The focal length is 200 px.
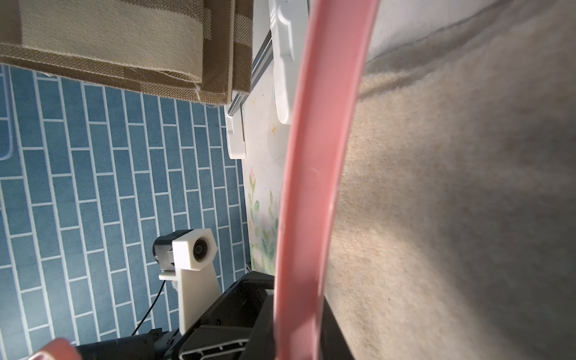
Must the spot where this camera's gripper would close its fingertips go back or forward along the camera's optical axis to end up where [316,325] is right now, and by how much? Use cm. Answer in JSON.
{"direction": "back", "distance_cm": 3.3}

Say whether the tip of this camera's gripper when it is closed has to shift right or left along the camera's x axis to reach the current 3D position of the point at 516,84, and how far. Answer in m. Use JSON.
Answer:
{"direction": "right", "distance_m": 0.105}

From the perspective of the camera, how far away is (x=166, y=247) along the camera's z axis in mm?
175

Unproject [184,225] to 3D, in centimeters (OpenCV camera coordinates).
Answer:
(-33.5, 11.3, 63.3)

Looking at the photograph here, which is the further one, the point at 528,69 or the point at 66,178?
the point at 66,178

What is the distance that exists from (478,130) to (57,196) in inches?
30.75

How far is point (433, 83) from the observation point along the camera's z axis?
0.406 feet

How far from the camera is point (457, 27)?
11.2 cm

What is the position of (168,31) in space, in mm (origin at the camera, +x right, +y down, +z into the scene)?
(-126, -149, 208)

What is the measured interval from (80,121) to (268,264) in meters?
0.582

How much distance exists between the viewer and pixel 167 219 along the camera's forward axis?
0.612 m

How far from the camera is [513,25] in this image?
0.310 ft

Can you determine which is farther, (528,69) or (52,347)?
(52,347)

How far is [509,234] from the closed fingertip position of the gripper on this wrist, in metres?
0.112

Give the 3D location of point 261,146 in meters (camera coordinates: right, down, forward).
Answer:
(-0.067, -0.084, 0.460)

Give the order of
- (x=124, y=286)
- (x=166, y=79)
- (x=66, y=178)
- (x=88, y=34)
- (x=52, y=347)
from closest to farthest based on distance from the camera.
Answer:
(x=52, y=347) → (x=88, y=34) → (x=166, y=79) → (x=66, y=178) → (x=124, y=286)

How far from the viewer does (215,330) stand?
159 millimetres

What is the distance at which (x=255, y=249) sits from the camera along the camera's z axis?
1.970 ft

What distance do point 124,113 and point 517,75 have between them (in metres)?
0.738

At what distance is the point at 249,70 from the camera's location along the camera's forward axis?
11.27 inches

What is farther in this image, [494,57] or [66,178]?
[66,178]

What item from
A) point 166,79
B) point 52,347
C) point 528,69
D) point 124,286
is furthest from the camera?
point 124,286

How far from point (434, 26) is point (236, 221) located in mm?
676

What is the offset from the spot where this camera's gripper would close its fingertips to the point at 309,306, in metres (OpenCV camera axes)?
(0.005, -0.018, -0.036)

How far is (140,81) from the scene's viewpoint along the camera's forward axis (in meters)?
0.224

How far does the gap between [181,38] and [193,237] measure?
0.634 ft

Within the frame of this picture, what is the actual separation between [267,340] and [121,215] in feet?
2.218
